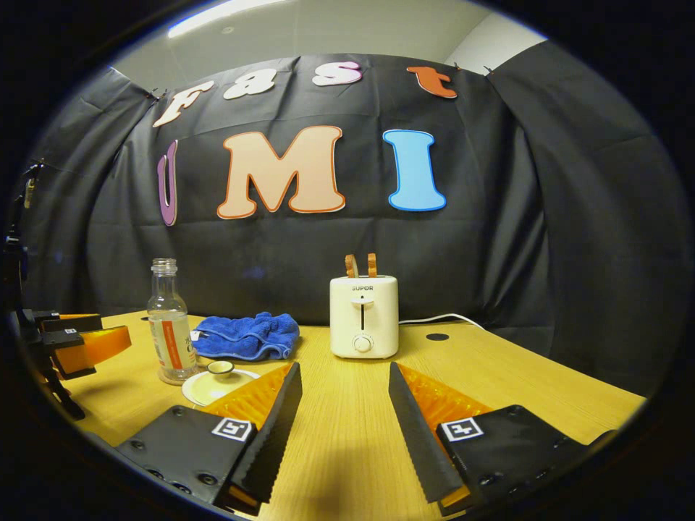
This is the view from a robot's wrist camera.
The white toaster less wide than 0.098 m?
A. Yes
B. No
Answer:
B
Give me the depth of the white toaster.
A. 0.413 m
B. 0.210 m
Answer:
A
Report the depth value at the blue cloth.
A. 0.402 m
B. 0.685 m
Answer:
A
